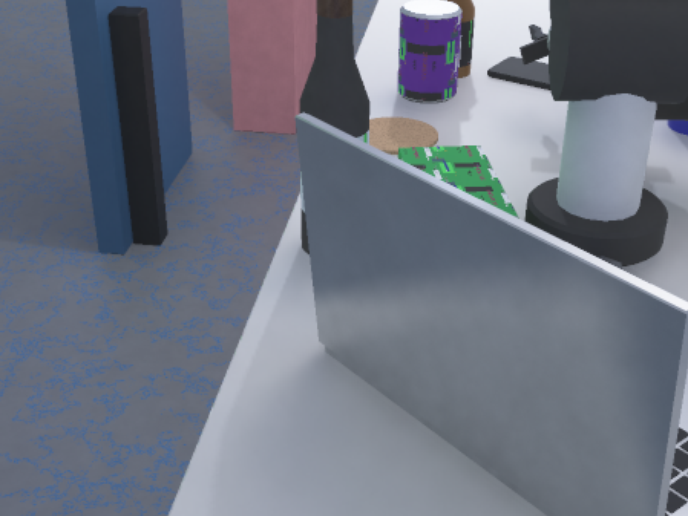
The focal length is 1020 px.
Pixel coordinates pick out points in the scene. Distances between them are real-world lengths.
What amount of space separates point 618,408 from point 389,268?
185 millimetres

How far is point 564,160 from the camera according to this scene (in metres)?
0.91

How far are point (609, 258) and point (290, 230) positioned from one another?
0.29m

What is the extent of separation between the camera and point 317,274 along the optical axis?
739 mm

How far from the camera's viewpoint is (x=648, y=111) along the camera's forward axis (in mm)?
861

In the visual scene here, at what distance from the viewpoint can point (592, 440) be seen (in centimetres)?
56.1

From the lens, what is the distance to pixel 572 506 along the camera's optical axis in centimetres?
60.0

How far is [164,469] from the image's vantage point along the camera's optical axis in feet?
6.60

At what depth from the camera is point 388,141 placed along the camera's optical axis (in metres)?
1.13

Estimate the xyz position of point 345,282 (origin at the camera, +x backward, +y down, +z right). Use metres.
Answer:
(-0.712, 0.017, 0.001)

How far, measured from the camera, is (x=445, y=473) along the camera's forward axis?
662 millimetres

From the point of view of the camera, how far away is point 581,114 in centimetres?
87.0

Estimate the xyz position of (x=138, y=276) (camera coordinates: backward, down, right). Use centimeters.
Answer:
(-266.5, 4.8, -53.7)

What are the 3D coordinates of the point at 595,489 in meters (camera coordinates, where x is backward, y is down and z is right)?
(-0.576, 0.132, 0.144)
